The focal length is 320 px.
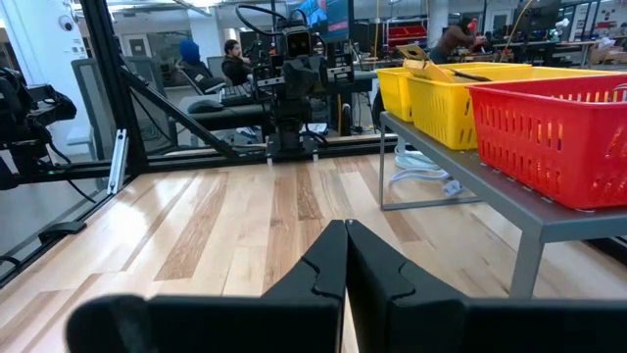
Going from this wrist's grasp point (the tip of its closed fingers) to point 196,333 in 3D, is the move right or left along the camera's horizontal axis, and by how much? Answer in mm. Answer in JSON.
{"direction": "left", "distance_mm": 24}

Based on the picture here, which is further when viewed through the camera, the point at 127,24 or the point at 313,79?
the point at 127,24

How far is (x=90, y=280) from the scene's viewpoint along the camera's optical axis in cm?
38.5

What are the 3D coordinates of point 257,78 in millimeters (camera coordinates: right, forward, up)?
(-98, 559, 176)

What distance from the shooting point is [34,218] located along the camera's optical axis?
238.2 cm

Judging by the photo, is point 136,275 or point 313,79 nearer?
point 136,275

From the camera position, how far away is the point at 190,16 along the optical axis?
12.572ft

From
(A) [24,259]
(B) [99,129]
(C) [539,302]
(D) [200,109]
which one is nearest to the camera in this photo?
(C) [539,302]

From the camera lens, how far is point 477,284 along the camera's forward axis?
1.102 ft

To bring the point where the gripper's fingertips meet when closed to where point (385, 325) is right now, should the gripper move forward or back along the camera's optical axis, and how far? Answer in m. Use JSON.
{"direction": "back", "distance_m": 0.048}

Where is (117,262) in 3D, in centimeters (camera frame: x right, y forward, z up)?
(-25.9, 41.7, -11.0)

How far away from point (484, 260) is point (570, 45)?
15.814ft

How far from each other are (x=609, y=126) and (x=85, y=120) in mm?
2202

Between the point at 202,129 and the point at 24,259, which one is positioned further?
the point at 202,129

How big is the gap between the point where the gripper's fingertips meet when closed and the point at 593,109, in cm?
12.4

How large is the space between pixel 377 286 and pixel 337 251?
0.016 meters

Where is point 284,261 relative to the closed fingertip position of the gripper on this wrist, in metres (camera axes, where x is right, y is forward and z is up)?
(-0.046, 0.290, -0.084)

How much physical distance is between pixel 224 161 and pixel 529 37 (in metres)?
4.442

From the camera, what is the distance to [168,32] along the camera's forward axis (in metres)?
3.805

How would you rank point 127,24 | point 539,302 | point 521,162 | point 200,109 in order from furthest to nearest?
point 127,24
point 200,109
point 521,162
point 539,302

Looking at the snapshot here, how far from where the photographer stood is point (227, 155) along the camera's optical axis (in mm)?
753

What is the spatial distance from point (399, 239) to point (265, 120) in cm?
81.7

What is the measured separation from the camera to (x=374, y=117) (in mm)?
651

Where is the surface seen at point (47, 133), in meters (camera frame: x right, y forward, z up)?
(-0.612, 0.726, 0.104)

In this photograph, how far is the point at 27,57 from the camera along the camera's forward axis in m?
3.300

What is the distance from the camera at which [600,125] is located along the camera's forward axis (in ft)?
0.456

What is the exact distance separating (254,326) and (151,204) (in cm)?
62.2
